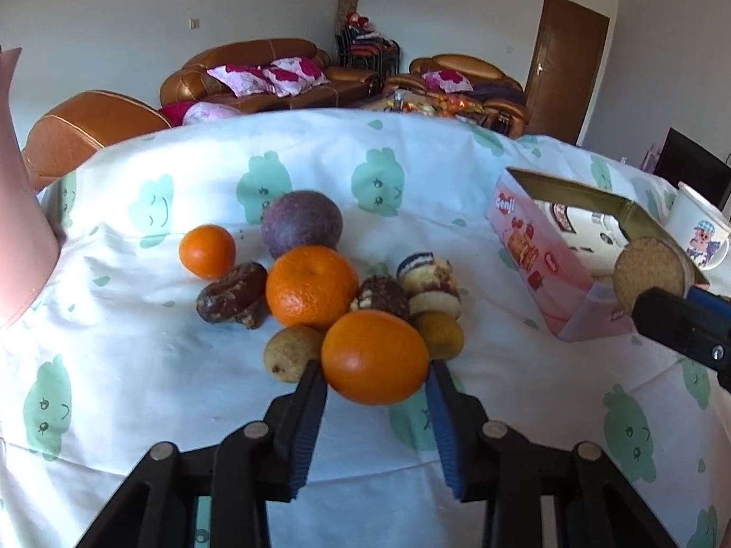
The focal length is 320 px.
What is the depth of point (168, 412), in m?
0.12
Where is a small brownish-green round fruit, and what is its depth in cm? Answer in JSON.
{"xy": [289, 351], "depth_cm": 13.3}
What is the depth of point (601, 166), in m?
0.31
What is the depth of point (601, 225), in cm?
29.8
